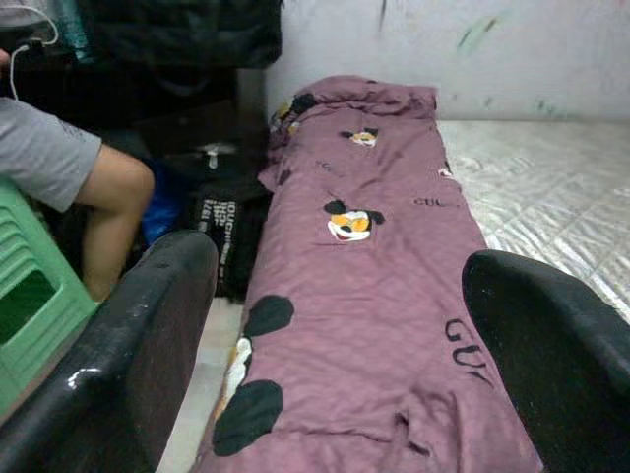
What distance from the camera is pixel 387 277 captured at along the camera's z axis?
68.2cm

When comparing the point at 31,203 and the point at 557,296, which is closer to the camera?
the point at 557,296

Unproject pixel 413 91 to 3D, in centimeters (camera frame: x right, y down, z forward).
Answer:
(32.1, -48.1, 132.6)

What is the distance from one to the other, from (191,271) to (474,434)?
404 mm

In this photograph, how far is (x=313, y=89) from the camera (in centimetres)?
135.7

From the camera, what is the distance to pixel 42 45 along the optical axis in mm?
1068

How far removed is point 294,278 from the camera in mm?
684

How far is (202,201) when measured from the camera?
3.719ft

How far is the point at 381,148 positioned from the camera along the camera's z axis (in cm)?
112.8

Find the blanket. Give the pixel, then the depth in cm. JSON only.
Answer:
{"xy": [374, 257], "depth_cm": 72.9}

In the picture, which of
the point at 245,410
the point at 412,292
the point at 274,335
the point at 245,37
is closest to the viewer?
the point at 245,410

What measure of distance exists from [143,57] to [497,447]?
1.051 m

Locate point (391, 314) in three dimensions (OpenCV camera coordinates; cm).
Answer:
(11.2, 12.1, 60.7)

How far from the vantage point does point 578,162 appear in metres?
1.130

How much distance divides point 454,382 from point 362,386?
110mm

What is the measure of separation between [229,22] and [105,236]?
58.5 centimetres

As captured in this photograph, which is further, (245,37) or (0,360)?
(245,37)

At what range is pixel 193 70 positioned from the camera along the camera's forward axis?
99.2cm
